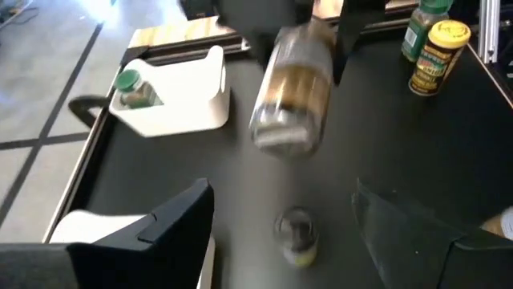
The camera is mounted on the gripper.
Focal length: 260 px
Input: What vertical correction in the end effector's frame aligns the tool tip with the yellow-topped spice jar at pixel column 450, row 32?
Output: 8.4 centimetres up
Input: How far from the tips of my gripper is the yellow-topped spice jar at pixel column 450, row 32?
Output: 40.9 centimetres
